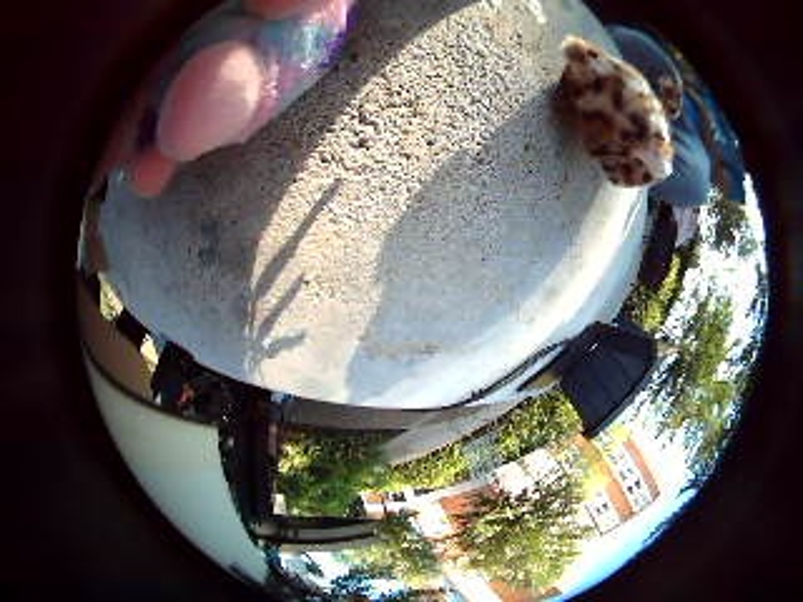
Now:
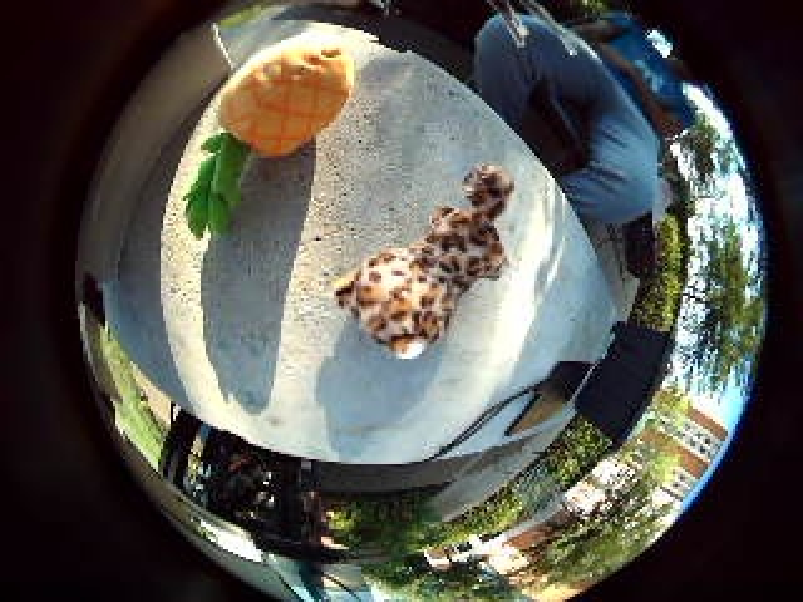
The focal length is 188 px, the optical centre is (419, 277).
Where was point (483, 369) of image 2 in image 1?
[571, 291]
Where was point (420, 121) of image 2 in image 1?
out of view
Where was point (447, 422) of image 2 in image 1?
[505, 357]
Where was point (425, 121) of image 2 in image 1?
out of view
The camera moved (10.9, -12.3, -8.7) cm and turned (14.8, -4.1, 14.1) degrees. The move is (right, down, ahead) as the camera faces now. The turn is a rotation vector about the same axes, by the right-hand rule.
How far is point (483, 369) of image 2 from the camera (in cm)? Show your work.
Same point in image 1: (571, 291)
Lens distortion: too large to triangulate
Estimated depth ≈ 26.1 cm
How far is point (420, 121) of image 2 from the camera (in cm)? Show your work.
Same point in image 1: out of view, so can't triangulate
Estimated depth ≈ 15.8 cm
